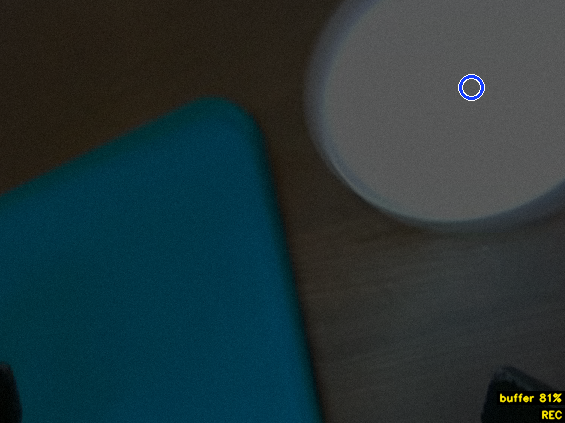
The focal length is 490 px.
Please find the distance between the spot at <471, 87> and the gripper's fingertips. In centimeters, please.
Approx. 29.1 cm.

